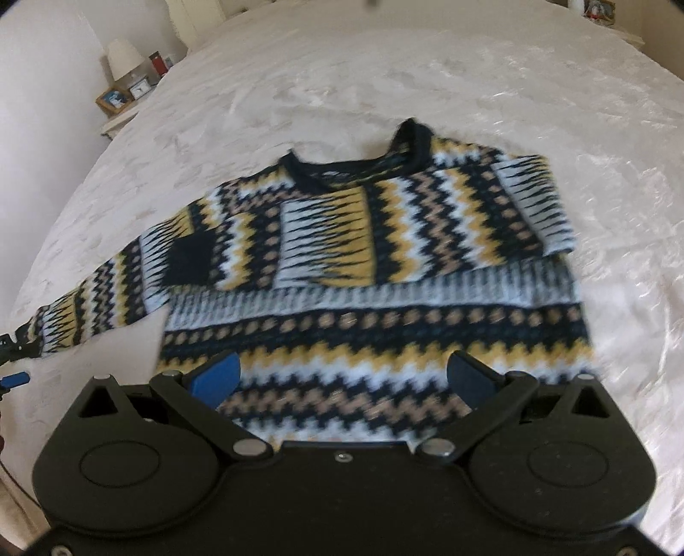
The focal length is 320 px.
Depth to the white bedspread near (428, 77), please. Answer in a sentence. The white bedspread near (428, 77) appears at a camera distance of 18.5 inches.
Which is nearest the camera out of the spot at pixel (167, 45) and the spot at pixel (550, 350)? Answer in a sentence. In this photo, of the spot at pixel (167, 45) and the spot at pixel (550, 350), the one closer to the camera is the spot at pixel (550, 350).
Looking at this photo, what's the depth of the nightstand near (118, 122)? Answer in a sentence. The camera's distance to the nightstand near (118, 122) comes out to 46.4 inches.
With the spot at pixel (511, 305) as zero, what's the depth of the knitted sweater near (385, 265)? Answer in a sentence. The distance from the camera to the knitted sweater near (385, 265) minus the distance to the spot at pixel (511, 305) comes out to 1.8 inches.
